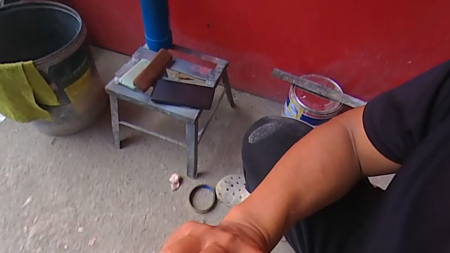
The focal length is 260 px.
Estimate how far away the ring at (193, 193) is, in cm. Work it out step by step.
Edge pixels: (202, 183), (202, 213)
True span: about 9.0 cm
Apparent span = 213 - 183 = 30 px
Distance = focal length * true span / apparent span = 260 * 9.0 / 30 = 78.0 cm
